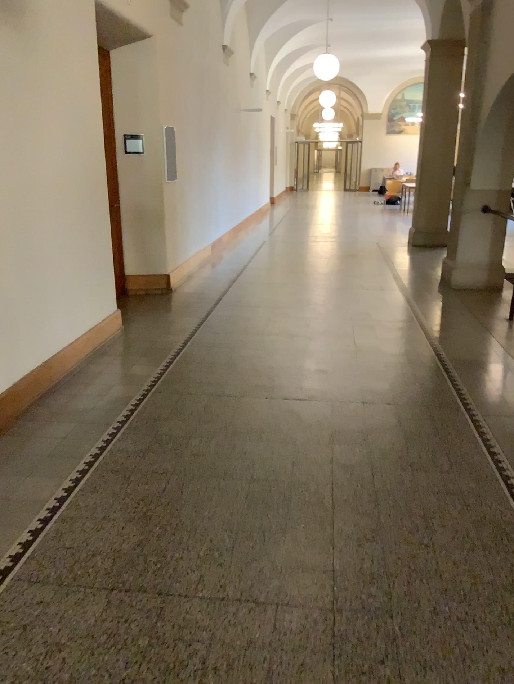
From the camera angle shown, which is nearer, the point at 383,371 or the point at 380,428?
the point at 380,428

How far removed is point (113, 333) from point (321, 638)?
3.52 meters

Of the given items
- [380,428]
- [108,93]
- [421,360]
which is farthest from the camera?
[108,93]

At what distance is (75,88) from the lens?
4.11m

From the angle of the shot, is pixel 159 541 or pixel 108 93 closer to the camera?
pixel 159 541

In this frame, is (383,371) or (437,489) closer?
(437,489)

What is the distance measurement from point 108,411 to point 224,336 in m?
1.61

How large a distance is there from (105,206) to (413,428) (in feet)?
10.1

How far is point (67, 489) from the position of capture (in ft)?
8.98

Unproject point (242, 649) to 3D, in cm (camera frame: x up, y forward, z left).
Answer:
(-98, 186, 4)

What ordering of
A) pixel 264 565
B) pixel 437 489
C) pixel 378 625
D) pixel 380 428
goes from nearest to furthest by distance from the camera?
1. pixel 378 625
2. pixel 264 565
3. pixel 437 489
4. pixel 380 428

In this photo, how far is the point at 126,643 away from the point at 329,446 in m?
1.57

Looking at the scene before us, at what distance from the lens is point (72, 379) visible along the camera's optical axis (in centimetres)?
404

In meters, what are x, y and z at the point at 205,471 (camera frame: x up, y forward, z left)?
(-0.65, 2.92, 0.26)

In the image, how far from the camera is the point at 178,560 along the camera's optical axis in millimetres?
2275

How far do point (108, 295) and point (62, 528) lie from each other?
2750 mm

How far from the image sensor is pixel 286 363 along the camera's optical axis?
437 centimetres

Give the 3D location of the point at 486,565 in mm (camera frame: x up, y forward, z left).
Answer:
(-863, 2239, -883)

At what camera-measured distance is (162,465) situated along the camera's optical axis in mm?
2963

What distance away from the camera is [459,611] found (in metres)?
2.02

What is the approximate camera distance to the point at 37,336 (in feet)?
12.0

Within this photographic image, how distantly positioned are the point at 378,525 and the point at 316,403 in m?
1.28

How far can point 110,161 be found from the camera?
4875 millimetres
